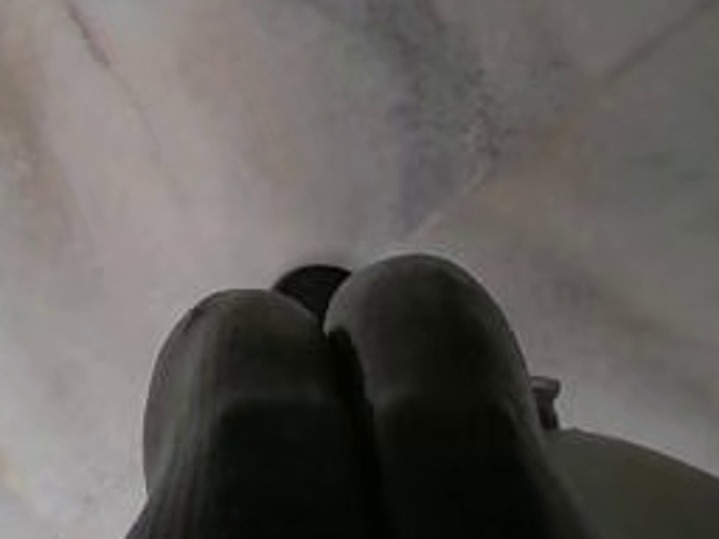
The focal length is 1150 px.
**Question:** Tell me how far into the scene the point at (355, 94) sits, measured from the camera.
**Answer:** Maybe 0.633 meters.

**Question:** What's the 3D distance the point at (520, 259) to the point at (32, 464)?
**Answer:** I get 0.294 meters.

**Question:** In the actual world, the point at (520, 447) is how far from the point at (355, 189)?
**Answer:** Around 0.566 meters, point to point.

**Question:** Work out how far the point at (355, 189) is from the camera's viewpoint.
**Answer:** Maybe 0.634 meters.

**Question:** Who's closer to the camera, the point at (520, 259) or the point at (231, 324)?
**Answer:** Should be the point at (231, 324).

